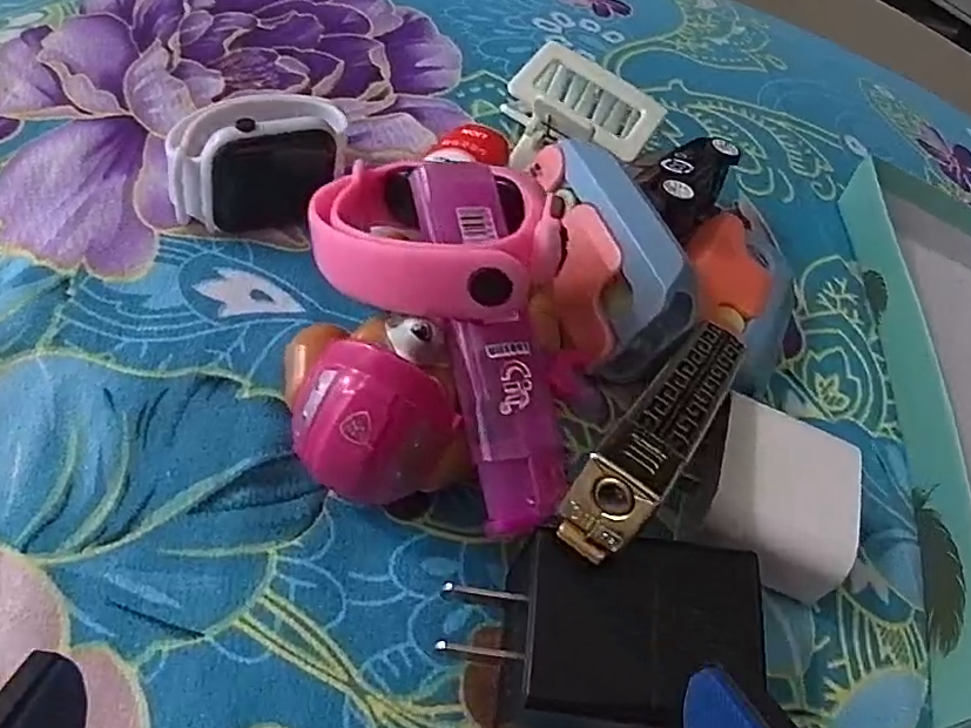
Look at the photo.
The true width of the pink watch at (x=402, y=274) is 5.3 cm.
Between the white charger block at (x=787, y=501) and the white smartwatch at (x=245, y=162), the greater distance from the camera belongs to the white smartwatch.
